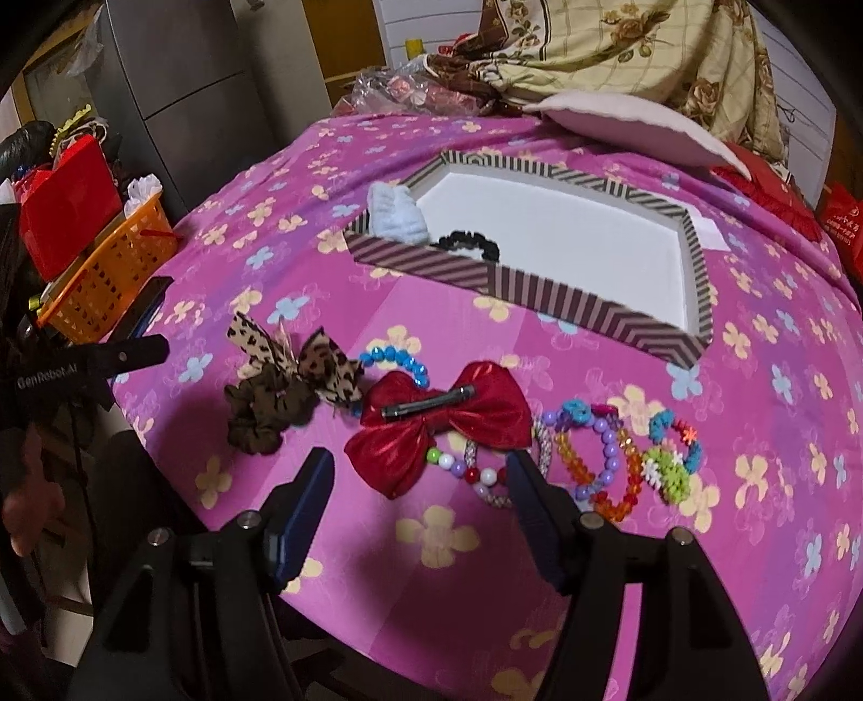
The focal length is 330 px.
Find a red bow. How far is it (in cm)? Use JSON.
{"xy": [388, 453], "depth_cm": 18.3}
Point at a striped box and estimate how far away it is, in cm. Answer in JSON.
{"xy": [543, 295], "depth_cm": 22.8}
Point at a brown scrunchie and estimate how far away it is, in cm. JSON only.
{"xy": [268, 403], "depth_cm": 20.5}
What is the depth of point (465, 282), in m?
0.264
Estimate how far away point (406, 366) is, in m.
0.232
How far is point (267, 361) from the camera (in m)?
0.234
